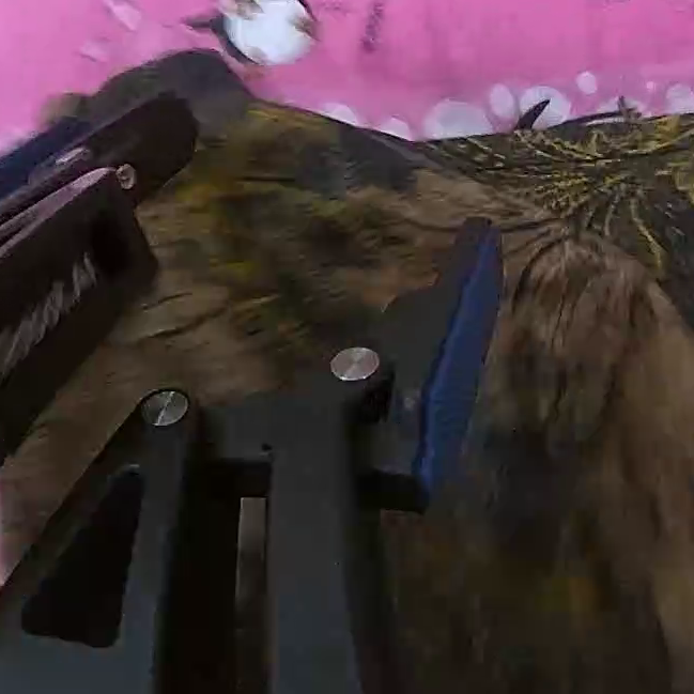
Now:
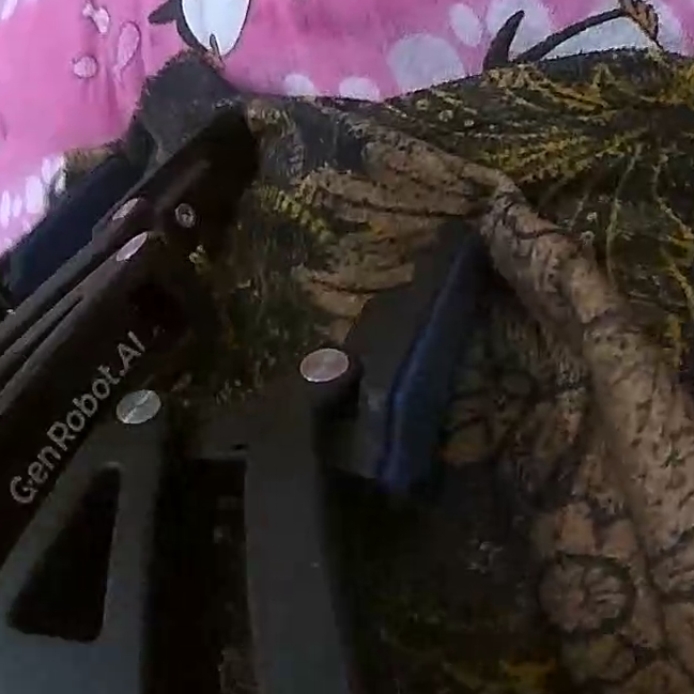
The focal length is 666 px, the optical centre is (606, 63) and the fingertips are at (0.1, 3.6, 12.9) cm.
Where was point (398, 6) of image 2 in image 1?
[451, 78]
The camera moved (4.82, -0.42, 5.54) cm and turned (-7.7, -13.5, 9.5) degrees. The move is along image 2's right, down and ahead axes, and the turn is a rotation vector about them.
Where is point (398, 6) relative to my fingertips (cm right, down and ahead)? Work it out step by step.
Same point in image 1: (451, 78)
Lens distortion: small
Without the rotation = (451, 78) rotated by (7.7, 13.5, -9.5) degrees = (607, 1)
Shift in x = 607 - 398 = 209 px
Pixels from centre = 607 - 606 = 1 px
Depth = (focal length * move right - pixels from centre * move ahead) / shift = (666 * 4.82 - 1 * 5.54) / 209 = (3210.12 - 5.54) / 209 = 3204.58 / 209 = 15.3 cm
Right of the camera ~ -5.0 cm
Down from the camera ~ -1.3 cm
From the fingertips = (right, down, depth) - fingertips = (-5.0, -1.3, 15.3) - (0.1, 3.6, 12.9) = (-5.1, -4.9, 2.4) cm
Between the fingers? no
